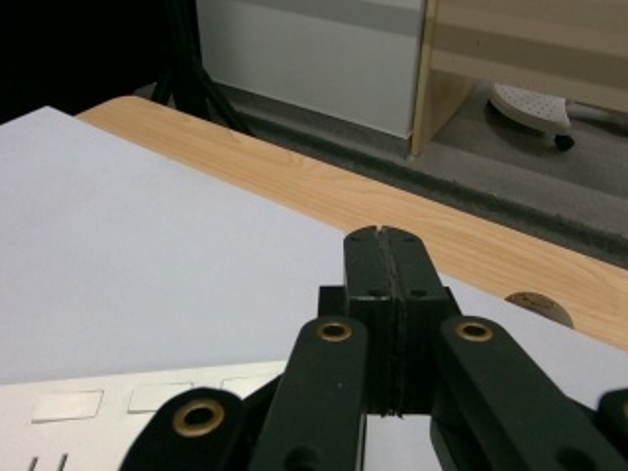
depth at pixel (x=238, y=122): 1.460m
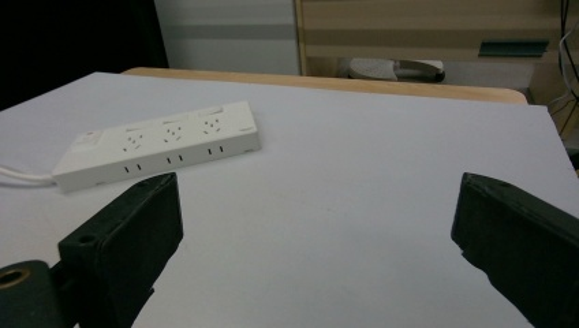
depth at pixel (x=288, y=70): 1.595m
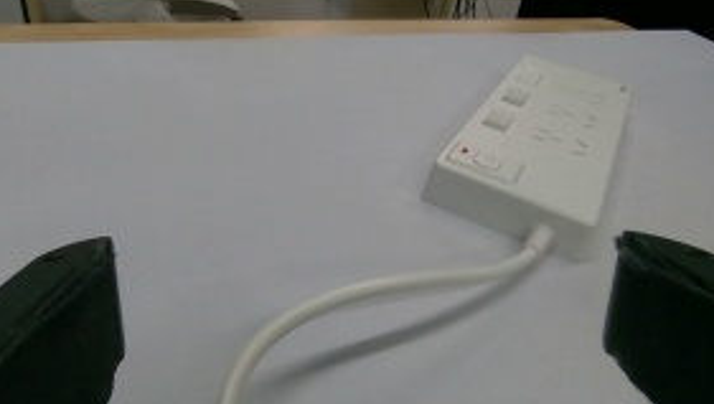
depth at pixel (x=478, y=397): 0.210m
